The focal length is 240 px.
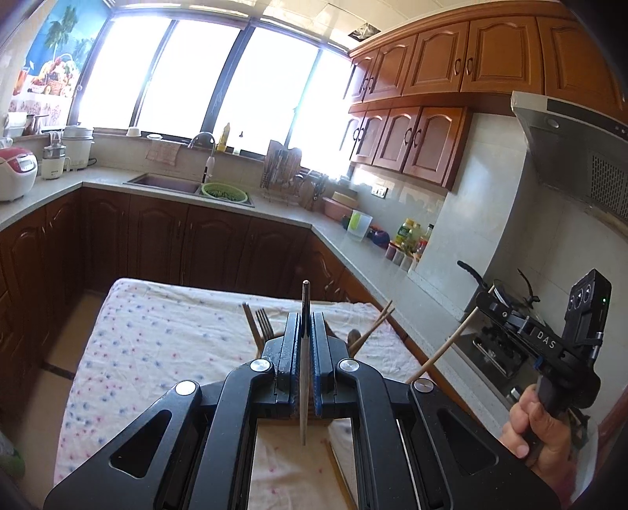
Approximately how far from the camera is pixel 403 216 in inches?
57.64

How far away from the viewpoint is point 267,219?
1337 millimetres

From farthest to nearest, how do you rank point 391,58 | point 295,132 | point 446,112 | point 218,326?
point 295,132, point 391,58, point 446,112, point 218,326

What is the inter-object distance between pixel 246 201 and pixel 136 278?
0.838 metres

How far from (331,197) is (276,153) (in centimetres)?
59.6

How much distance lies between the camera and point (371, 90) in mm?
1277

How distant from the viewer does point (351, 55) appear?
1.496m

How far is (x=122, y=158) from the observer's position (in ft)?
4.325

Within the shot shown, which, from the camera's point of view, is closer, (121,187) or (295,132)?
(121,187)

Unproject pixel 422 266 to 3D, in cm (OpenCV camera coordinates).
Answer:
(55.5, 4.3, 102.2)

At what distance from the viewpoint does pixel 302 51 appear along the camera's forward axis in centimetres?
151.2

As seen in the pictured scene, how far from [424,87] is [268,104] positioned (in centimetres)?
125.7

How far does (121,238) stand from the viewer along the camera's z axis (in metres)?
1.093

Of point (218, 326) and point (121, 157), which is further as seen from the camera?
point (121, 157)

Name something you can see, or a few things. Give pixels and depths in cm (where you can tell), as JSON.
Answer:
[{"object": "slim metal utensil", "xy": [304, 353]}, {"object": "floral cloth", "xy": [165, 337], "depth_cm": 40.2}, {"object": "fork", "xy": [263, 322]}]

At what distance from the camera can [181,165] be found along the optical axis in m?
1.495

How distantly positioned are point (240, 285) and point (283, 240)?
1.287ft

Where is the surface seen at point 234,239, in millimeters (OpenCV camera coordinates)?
(-379, -102, 1325)
